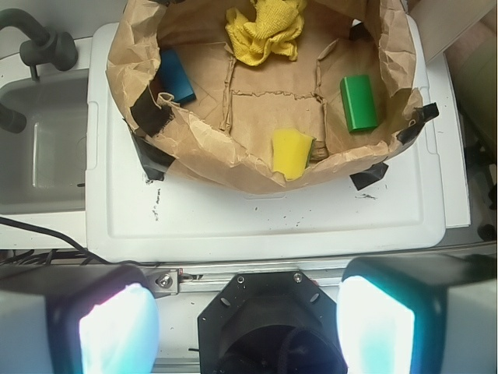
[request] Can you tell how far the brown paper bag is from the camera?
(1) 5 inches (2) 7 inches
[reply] (2) 7 inches
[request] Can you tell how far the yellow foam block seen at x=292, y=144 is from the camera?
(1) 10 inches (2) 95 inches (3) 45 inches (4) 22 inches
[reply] (1) 10 inches
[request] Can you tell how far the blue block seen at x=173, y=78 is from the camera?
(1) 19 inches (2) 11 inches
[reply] (2) 11 inches
